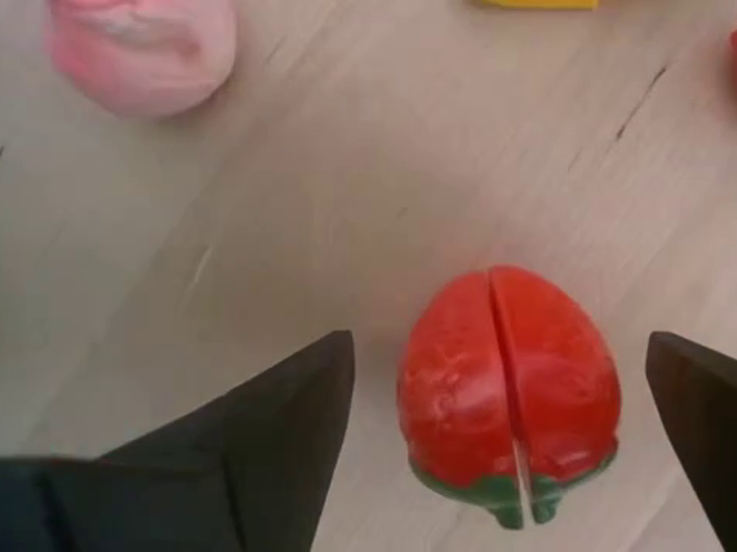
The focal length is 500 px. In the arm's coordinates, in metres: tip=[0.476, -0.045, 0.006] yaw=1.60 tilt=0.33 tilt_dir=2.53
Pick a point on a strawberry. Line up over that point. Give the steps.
Strawberry: at (508, 392)
Going straight down, the gripper lands at: (490, 354)
Error right in the picture ~ -0.004 m
Error up in the picture ~ 0.000 m
Picture right, in the arm's axes = (cos(yaw), sin(yaw)) = (cos(1.60), sin(1.60)) = (-0.029, 1.000)
Picture up, in the arm's axes = (-sin(yaw), cos(yaw)) = (-1.000, -0.029)
Move = error right * picture right + error up * picture up = -0.004 * (-0.029, 1.000) + 0.000 * (-1.000, -0.029) = (0.000, -0.004) m
New position = tip + move = (0.476, -0.045) + (0.000, -0.004) = (0.476, -0.049) m
Distance to move = sqrt(0.000**2 + (-0.004)**2) = 0.004 m
Lined up already (within 0.02 m)? 0.004 < 0.02, so yes
